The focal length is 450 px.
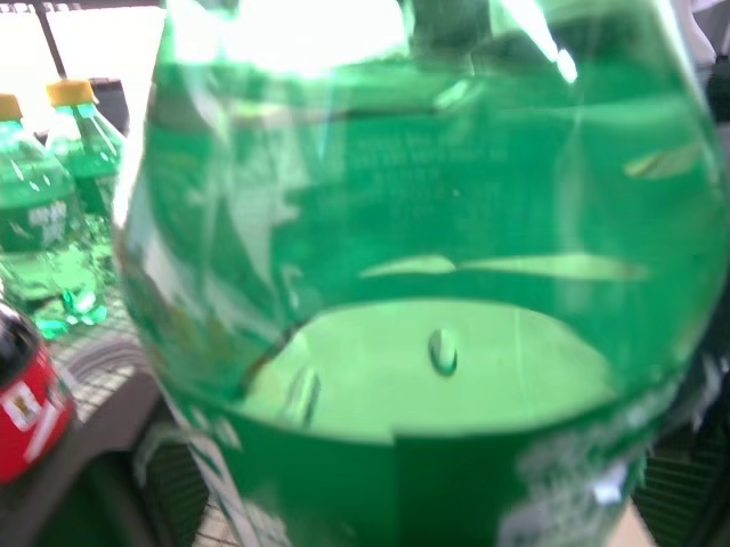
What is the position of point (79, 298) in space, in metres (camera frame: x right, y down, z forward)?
(-0.199, 0.016, 0.312)

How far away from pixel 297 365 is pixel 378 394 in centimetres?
1.0

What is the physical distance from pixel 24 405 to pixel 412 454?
0.171 m

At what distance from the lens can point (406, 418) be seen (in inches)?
1.78

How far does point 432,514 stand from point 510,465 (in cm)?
1.0

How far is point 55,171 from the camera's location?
0.934 feet

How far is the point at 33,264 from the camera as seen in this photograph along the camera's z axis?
0.285m

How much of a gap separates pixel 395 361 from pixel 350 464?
0.043ft

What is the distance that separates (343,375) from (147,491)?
0.036 metres

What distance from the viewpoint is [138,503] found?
0.063 metres

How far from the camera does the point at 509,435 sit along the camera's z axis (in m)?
0.044

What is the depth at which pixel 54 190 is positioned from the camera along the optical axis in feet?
0.925

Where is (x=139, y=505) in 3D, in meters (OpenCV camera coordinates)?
(-0.032, 0.033, 0.063)

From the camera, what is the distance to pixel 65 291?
0.995 feet

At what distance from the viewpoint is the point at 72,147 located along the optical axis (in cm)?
31.9

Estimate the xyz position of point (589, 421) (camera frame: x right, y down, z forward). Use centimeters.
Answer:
(2.3, 1.5, 4.6)

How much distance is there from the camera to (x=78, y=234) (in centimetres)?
30.4
